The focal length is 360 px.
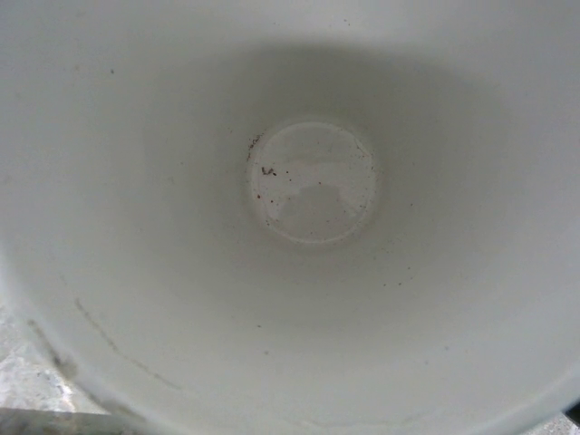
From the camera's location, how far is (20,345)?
0.576ft

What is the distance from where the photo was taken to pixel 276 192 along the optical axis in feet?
0.47

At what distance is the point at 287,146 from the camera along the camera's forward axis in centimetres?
14.4
